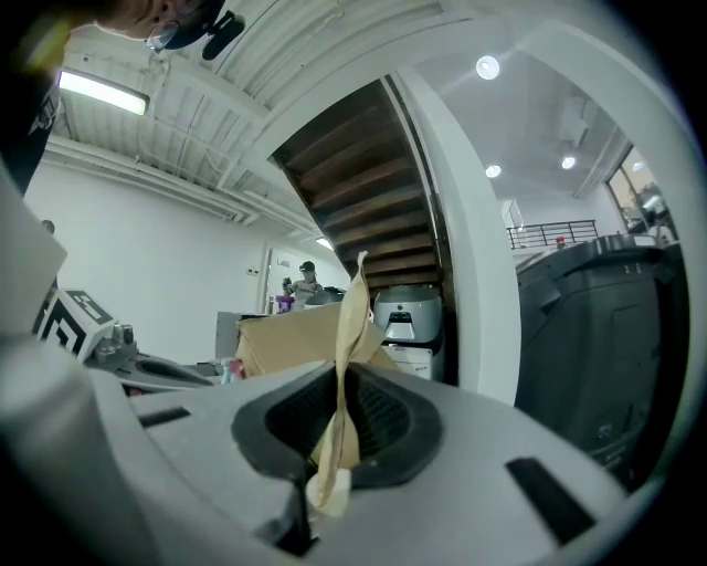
Quick one: depth of the surface at (400, 260)?
2.04 m.

which one is more distant the surface at (370, 188) or the surface at (278, 219)
The surface at (278, 219).

Tell me how far it is between the surface at (257, 209) and the surface at (273, 237).
0.68 m.

What's the camera's distance to the surface at (273, 237)?
2.79 m.

I want to know how far the surface at (257, 209) is from the camera.
2.17 m.

